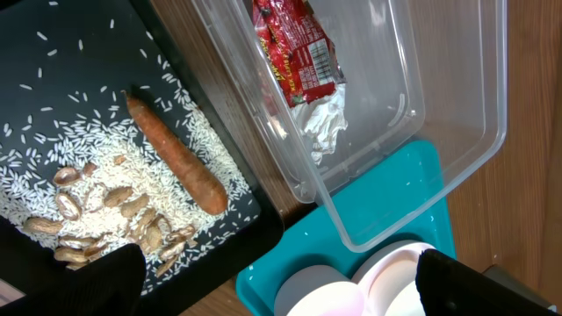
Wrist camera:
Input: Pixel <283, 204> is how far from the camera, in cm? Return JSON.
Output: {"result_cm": 32.1}
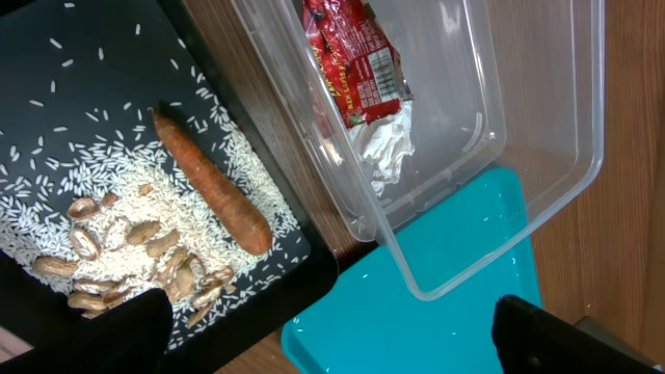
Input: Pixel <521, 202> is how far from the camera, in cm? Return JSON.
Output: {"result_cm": 38.3}
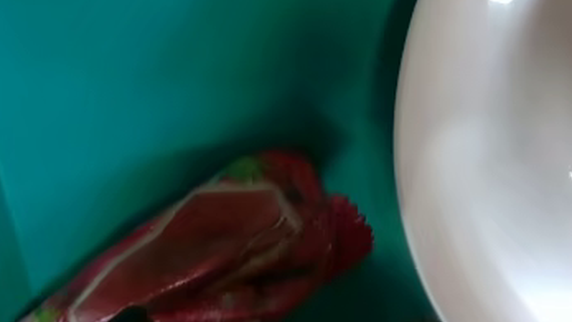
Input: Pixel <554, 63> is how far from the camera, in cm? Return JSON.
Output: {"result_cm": 12.0}
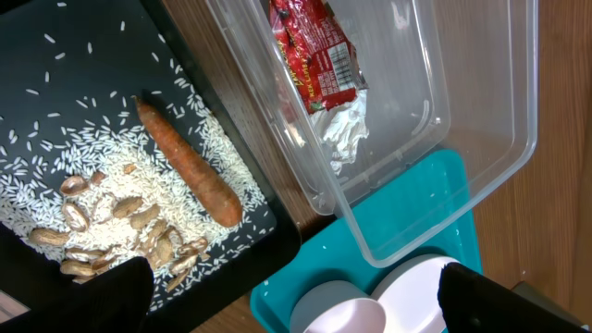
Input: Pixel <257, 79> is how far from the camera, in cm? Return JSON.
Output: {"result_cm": 25.0}
